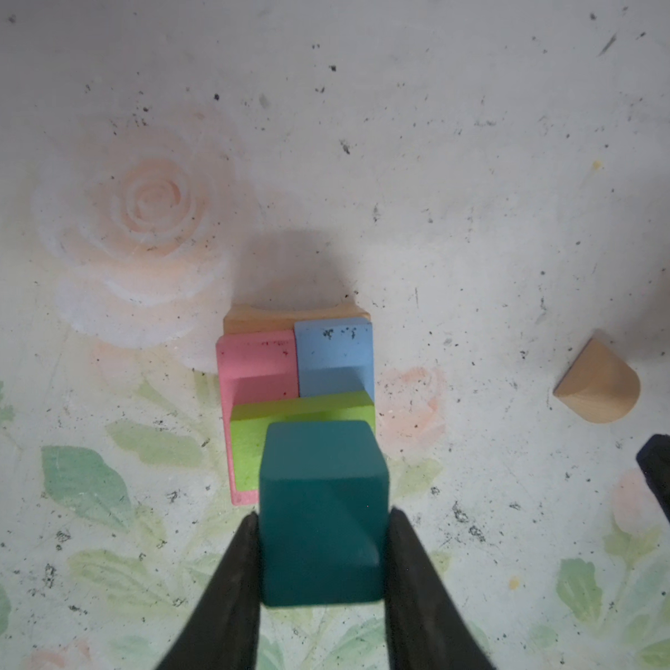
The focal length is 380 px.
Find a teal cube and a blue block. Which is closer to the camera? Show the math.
Teal cube: pixel (324, 478), depth ≈ 8.2 cm
Blue block: pixel (335, 347), depth ≈ 13.9 cm
Comparison: 8.2 < 13.9
Closer to the camera: teal cube
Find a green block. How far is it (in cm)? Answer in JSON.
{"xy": [343, 406], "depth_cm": 13.2}
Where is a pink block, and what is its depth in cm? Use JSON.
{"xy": [257, 357], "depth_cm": 13.6}
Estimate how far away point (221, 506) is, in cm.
19.2
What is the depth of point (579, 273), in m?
0.196
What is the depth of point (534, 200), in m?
0.186
